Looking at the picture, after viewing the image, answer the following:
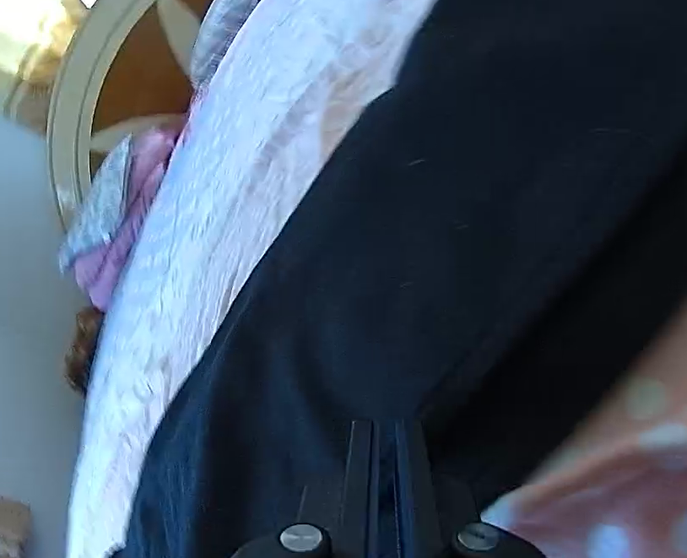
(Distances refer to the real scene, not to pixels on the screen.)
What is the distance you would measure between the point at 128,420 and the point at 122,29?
1.50 m

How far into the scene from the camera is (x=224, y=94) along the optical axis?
92.8 centimetres

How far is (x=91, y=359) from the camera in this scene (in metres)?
1.83

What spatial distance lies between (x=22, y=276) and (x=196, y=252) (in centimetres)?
188.8

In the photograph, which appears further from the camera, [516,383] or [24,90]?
[24,90]

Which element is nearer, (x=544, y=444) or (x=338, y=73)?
(x=544, y=444)

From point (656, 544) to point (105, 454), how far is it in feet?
2.32

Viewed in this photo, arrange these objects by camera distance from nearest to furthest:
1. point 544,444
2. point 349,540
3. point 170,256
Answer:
1. point 349,540
2. point 544,444
3. point 170,256

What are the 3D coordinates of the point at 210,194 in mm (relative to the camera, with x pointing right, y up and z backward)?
(-157, 100, -595)

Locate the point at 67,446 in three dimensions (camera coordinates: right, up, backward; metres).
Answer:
(-1.137, -0.669, -1.828)

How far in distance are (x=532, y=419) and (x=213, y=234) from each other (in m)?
0.41

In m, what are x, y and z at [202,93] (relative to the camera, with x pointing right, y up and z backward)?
(-0.421, 0.549, -1.432)

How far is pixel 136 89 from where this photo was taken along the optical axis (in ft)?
5.42

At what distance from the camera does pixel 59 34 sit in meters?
1.53

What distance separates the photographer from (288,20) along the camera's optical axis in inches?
26.12

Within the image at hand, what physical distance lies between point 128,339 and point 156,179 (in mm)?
784

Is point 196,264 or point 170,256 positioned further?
point 170,256

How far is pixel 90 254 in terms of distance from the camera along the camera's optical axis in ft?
4.85

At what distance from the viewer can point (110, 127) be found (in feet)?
5.60

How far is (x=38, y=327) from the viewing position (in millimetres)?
2069

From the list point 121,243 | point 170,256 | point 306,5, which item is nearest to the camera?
point 306,5

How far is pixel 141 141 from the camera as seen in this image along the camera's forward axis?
1.49 meters

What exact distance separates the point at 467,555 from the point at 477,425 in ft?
0.16
